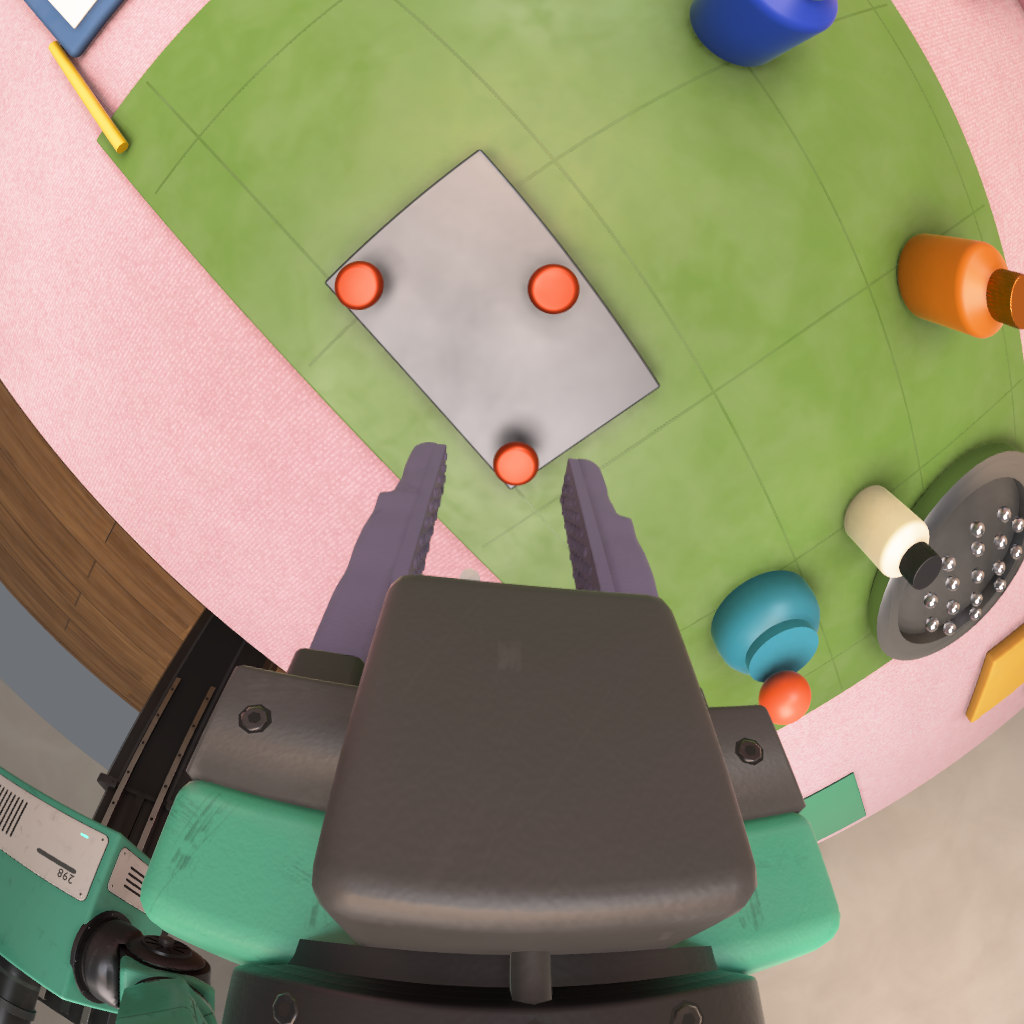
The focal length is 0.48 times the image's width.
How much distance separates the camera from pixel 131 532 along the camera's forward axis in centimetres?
36.5

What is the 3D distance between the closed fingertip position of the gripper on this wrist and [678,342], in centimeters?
18.6

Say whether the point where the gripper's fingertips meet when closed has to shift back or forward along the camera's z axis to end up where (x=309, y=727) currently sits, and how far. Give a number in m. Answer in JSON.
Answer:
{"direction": "back", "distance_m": 0.114}

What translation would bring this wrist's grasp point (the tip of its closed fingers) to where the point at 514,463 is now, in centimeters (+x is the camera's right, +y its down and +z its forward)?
(0.4, -1.5, 12.1)

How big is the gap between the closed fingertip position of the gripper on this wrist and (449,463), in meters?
0.166

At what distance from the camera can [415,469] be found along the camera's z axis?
143mm

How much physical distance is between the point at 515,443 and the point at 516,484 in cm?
2.6

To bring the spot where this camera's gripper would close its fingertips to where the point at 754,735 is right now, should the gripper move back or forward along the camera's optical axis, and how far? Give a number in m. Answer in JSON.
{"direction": "back", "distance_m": 0.108}

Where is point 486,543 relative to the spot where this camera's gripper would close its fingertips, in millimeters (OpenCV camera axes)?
(-17, 37, 193)

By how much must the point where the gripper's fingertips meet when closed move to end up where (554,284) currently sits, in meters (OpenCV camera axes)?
(0.025, -0.106, 0.069)

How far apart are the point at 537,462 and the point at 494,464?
1.01 inches

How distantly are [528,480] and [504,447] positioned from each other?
0.025 m

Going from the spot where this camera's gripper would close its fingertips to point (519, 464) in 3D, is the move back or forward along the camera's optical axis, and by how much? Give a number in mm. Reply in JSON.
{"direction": "forward", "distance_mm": 122}

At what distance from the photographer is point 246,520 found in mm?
358

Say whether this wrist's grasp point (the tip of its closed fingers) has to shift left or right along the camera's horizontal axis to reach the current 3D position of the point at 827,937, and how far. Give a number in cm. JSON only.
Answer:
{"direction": "right", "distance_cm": 3.9}

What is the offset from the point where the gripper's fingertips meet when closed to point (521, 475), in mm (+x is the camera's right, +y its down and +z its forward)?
(8, -8, 125)

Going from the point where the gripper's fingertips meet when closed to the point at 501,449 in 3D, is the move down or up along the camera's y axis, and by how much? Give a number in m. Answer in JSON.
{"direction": "up", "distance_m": 0.023}

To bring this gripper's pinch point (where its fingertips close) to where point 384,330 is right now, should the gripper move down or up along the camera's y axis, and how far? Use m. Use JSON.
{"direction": "up", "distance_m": 0.094}

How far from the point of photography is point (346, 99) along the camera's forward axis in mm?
205

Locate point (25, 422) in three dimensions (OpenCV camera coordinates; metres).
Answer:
(-1.678, -0.309, 1.061)
